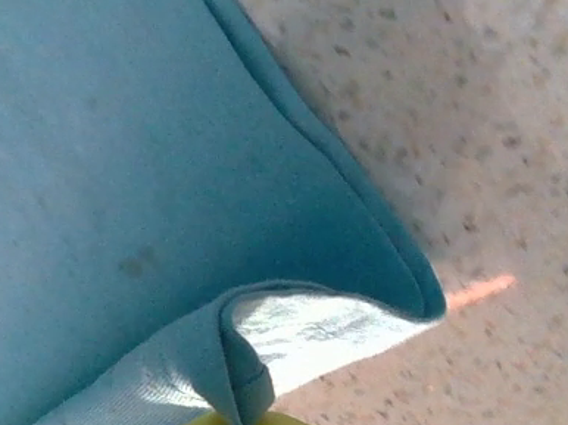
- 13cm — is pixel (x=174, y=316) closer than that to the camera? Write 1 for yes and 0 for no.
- 0
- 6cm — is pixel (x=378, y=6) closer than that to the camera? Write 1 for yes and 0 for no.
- 0
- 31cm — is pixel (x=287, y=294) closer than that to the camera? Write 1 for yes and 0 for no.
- 1
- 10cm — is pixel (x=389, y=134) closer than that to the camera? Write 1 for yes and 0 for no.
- 0
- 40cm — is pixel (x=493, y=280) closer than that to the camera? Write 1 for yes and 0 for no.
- 1
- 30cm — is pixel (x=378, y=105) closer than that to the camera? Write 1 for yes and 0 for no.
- 1
